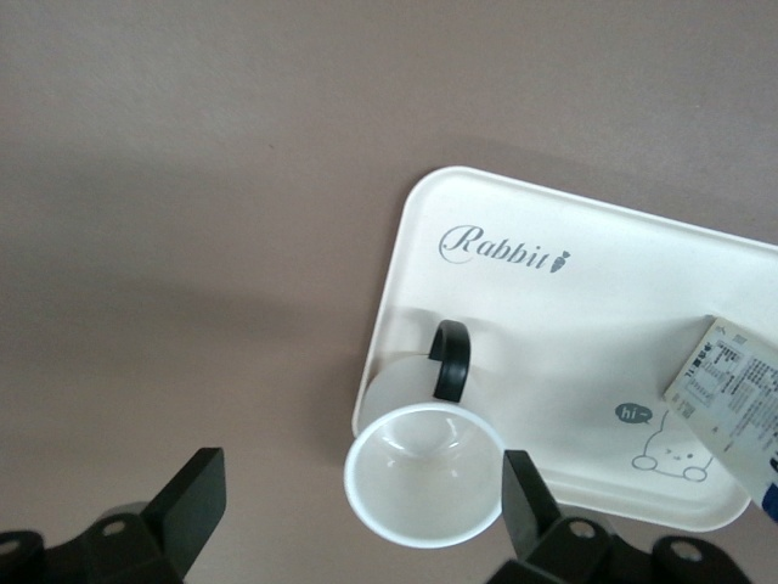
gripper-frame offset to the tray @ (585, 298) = Right: 5.7 in / up: 1.8 in / forward: 6.6 in.
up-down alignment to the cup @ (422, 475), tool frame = Down: 3.2 in.
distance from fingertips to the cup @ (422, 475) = 7.5 in.
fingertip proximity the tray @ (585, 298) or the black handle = The black handle.
